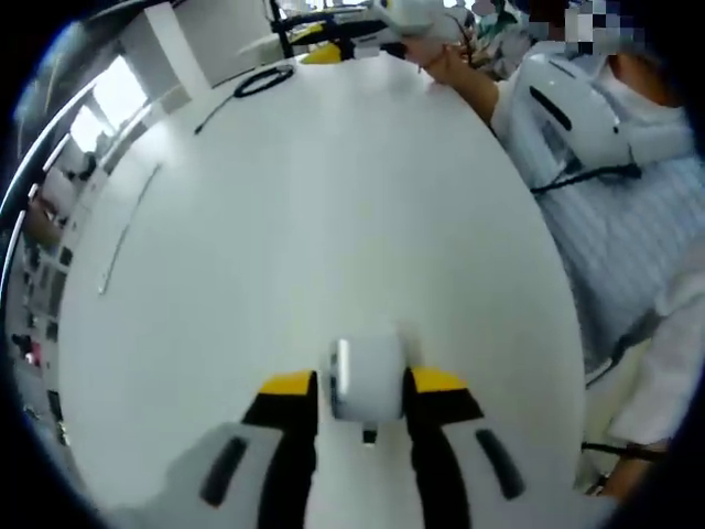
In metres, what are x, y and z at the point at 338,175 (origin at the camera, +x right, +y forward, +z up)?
(-0.017, 0.204, 0.081)

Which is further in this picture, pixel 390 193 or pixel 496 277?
pixel 390 193

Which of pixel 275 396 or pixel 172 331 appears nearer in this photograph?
pixel 275 396

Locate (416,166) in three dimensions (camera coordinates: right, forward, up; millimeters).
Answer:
(55, 197, 89)

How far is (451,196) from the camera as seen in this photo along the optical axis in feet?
0.583

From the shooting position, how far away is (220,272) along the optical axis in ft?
0.584

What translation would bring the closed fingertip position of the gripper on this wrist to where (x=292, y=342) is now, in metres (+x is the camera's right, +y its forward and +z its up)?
(-0.041, 0.021, -0.002)

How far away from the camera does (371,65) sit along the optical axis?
34.8 centimetres

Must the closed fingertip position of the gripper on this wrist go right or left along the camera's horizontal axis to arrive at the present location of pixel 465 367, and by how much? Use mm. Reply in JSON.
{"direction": "right", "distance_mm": 69}

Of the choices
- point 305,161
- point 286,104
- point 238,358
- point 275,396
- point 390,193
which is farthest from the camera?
point 286,104

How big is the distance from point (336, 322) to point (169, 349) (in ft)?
0.552

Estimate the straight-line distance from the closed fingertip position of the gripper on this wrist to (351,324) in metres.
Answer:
0.024

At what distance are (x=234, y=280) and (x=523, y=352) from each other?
0.225 meters

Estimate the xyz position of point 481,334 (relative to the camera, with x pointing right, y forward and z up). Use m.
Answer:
(0.080, 0.130, -0.046)

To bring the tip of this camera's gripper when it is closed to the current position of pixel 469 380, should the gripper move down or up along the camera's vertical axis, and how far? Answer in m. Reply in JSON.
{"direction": "down", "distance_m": 0.022}

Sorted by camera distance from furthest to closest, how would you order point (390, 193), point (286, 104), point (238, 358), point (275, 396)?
1. point (286, 104)
2. point (390, 193)
3. point (238, 358)
4. point (275, 396)

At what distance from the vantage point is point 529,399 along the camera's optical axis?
0.339 feet

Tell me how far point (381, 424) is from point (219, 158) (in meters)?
0.356

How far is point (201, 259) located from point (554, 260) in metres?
0.317

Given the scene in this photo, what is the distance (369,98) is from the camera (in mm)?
270

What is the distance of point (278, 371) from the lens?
13.7cm

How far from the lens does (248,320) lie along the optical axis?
156 mm

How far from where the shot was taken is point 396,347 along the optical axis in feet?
0.330

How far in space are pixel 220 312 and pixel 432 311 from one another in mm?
160

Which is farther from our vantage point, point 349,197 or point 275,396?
point 349,197

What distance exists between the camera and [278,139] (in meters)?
0.252

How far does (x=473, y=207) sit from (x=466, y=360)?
119mm
